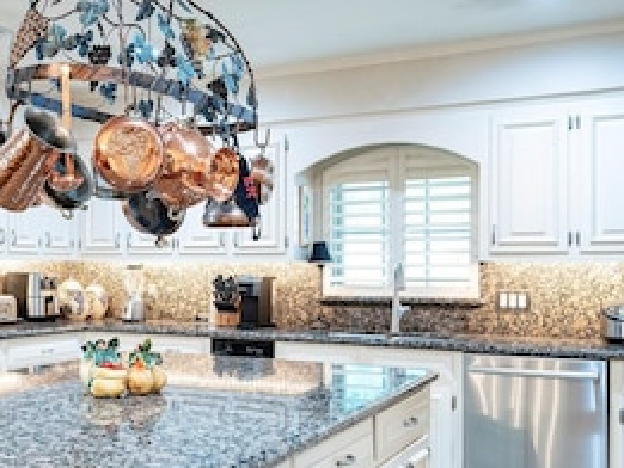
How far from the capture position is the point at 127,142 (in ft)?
7.14

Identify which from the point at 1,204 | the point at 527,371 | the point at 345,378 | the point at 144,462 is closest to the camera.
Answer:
the point at 144,462

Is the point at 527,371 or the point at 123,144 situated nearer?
the point at 123,144

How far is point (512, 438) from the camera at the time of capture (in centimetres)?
435

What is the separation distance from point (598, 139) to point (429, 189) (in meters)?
0.97

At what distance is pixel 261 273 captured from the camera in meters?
5.68

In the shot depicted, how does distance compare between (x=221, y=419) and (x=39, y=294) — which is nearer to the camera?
(x=221, y=419)

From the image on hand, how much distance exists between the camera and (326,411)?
7.56ft

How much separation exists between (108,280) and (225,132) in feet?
12.8

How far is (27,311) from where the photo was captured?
540 cm

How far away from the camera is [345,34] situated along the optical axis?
4708 mm

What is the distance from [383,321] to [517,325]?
768mm

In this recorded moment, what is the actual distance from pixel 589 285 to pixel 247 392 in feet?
9.46

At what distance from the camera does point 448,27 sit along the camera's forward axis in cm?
466

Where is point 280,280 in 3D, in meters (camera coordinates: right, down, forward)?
(-0.22, 0.32, 5.63)

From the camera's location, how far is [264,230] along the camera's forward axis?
17.9 feet

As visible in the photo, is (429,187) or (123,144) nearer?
(123,144)

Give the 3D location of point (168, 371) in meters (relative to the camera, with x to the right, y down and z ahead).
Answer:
(-0.54, 0.51, 3.06)

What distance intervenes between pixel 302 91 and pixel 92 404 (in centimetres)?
337

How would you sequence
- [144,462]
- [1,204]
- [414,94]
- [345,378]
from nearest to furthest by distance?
[144,462] < [1,204] < [345,378] < [414,94]

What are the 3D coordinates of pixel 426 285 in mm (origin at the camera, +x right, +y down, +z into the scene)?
(664, 322, 5246)

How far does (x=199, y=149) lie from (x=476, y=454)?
270cm

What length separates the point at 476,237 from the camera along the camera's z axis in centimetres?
512
